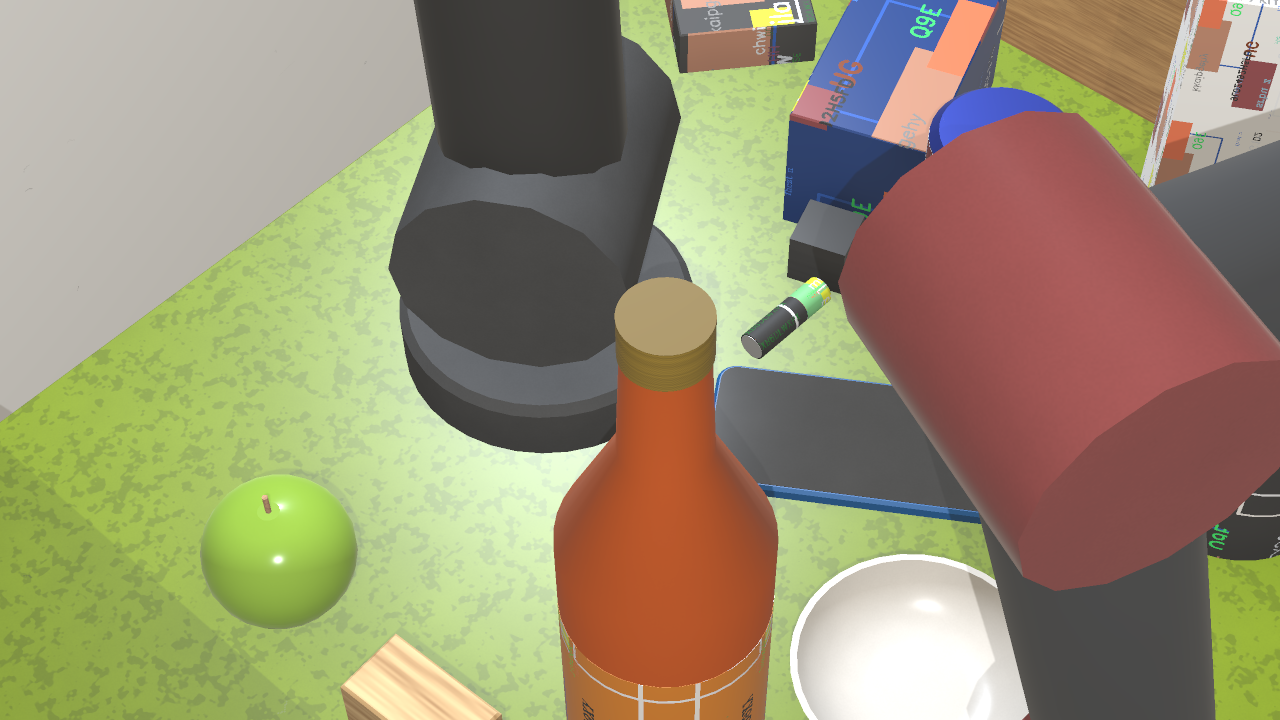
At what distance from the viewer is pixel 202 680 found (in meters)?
0.86

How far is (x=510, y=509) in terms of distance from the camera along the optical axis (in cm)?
91.7

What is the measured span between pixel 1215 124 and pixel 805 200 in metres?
0.22

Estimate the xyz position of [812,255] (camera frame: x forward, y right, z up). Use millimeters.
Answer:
(982, 83, 50)

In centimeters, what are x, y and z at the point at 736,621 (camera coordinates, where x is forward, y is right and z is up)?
(67.1, 3.2, -8.6)

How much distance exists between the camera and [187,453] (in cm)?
93.8

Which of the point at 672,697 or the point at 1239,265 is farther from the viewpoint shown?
the point at 672,697

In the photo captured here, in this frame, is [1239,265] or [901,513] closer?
[1239,265]

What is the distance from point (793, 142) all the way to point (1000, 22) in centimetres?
14.3

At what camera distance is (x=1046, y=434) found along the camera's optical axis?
0.36 metres

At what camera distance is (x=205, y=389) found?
3.155 feet

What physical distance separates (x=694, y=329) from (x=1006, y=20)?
1614 millimetres

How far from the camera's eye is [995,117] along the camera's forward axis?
898mm

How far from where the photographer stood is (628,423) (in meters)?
0.62

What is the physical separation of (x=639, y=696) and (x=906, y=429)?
279mm

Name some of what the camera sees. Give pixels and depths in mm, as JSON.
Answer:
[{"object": "phone", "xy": [834, 444], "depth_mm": 928}, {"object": "bottle", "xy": [665, 537], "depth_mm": 644}]

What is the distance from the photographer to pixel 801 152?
98.4 centimetres

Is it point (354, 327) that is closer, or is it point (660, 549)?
point (660, 549)
